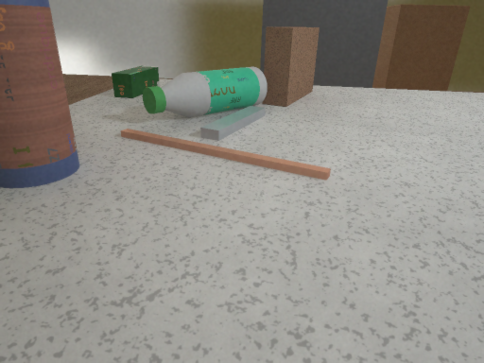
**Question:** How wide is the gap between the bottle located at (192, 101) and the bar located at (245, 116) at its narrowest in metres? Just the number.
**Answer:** 0.013

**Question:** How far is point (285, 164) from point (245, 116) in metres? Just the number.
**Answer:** 0.139

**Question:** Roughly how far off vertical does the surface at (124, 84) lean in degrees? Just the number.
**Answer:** 0

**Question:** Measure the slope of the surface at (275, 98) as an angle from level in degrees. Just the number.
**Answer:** 90

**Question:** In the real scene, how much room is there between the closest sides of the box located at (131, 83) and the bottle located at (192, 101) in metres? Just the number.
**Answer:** 0.118

